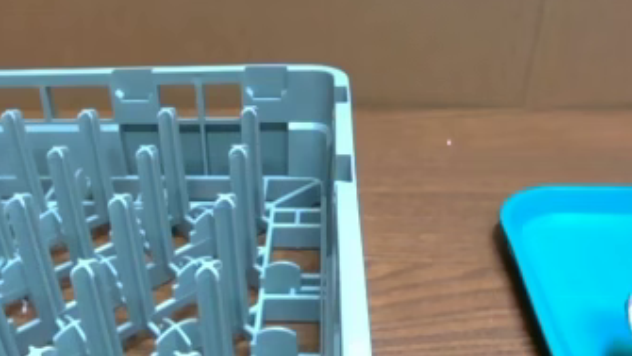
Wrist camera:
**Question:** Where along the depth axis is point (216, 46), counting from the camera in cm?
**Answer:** 60.6

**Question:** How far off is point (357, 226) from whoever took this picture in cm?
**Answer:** 25.3

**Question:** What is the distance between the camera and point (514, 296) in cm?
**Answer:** 37.8

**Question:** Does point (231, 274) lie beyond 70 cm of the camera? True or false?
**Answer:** false

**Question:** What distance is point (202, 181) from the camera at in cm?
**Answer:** 45.4

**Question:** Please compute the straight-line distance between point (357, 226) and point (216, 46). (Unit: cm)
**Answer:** 40.1

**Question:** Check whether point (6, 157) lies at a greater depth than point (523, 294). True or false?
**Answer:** true

